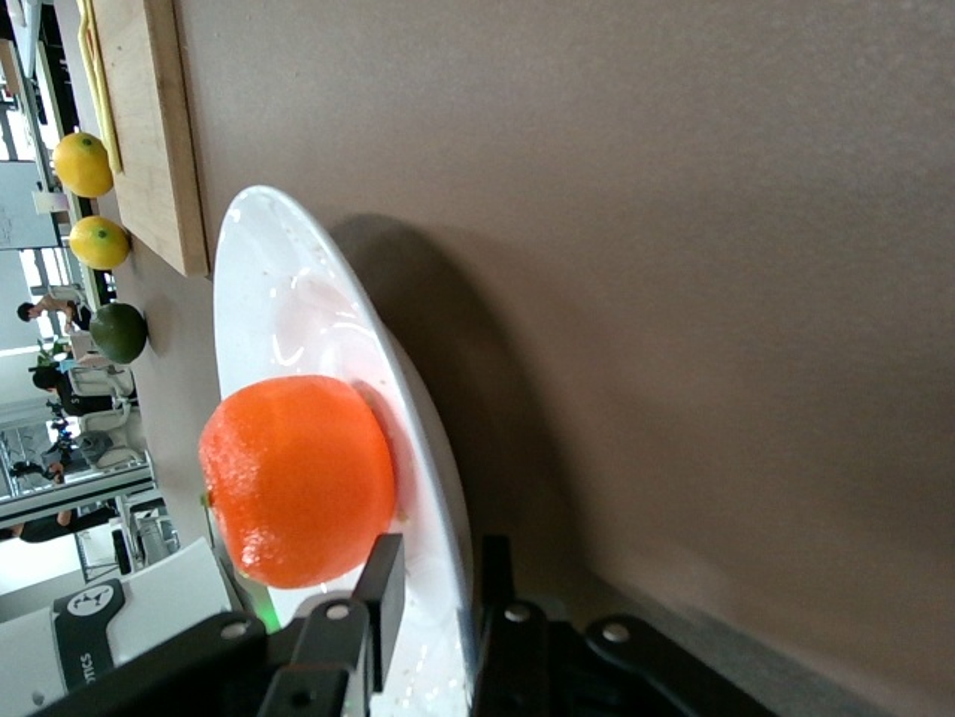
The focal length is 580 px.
The orange at pixel (293, 448) is roughly 5.6 cm across.
As far as I can tell, the cutting board is 42.6 cm from the camera.
Going straight from the orange at pixel (293, 448) to the white plate at pixel (293, 306) covers 7.9 cm.
Looking through the camera, the white plate is about 22.7 cm away.
